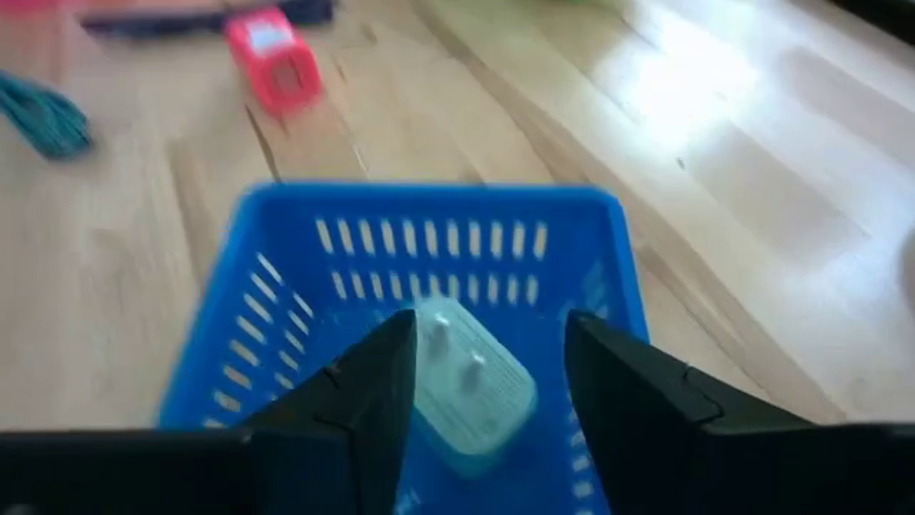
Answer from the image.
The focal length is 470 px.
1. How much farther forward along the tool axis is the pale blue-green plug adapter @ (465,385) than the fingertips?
0.007 m
